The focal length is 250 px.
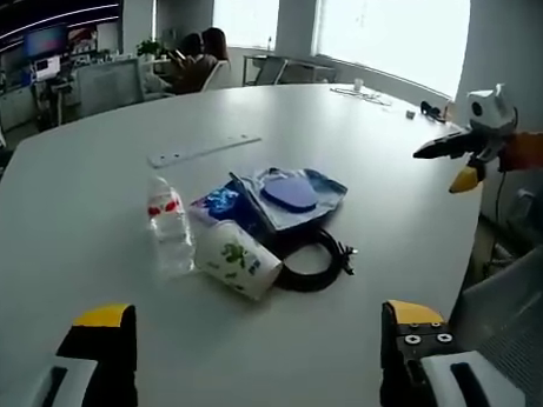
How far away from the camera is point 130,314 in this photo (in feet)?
0.301

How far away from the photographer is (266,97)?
109.0cm

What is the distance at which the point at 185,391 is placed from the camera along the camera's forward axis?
17.6 centimetres

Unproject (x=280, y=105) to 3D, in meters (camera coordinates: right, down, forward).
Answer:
(0.042, -0.410, 0.982)

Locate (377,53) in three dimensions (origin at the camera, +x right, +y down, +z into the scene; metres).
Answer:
(1.151, -1.583, 2.121)

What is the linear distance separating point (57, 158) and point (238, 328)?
66.0 centimetres

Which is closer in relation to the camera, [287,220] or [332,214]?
[287,220]

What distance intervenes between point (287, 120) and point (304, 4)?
271.2 cm

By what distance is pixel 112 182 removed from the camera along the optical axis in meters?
0.427

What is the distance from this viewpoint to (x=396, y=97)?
7.026 feet

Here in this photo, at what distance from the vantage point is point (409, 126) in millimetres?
1038

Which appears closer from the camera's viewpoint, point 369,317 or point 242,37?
point 369,317

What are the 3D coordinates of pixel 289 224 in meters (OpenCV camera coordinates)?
(0.024, 0.027, 0.330)

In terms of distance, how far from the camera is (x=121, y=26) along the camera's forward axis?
3683mm

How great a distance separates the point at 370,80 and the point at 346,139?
6.811ft

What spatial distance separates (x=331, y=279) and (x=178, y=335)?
7.77 inches

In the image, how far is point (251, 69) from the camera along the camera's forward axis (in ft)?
10.024

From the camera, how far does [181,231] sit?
0.964 feet

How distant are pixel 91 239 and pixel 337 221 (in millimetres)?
400

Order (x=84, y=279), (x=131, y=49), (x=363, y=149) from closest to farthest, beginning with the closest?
(x=84, y=279) → (x=363, y=149) → (x=131, y=49)

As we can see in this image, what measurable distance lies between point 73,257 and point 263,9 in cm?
398.5

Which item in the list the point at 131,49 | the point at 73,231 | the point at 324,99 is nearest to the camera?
the point at 73,231

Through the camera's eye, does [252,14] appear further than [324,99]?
Yes
